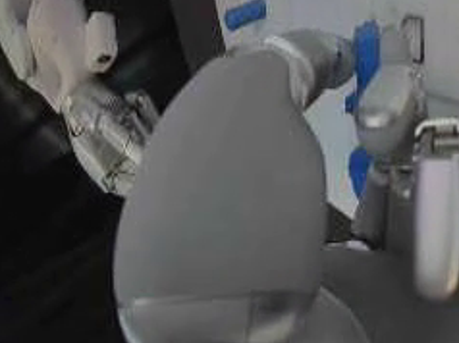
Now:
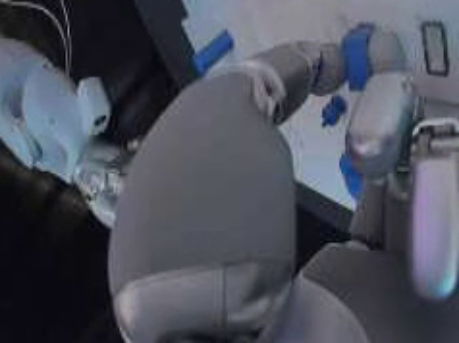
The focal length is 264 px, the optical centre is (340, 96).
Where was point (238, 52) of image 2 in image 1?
[268, 23]
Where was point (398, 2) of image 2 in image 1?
[450, 3]
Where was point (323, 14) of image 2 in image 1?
[372, 0]
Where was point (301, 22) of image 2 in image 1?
[347, 4]
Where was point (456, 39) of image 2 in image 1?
out of view
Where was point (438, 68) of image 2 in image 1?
out of view
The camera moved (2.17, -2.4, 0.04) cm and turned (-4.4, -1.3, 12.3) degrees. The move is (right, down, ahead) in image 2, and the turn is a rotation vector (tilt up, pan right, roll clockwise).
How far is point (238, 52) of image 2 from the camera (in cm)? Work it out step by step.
Same point in image 1: (268, 23)
Lens distortion: too large to triangulate
Depth ≈ 24.2 cm
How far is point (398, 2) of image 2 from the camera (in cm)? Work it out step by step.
Same point in image 1: (450, 3)
Lens distortion: too large to triangulate
Depth ≈ 12.2 cm
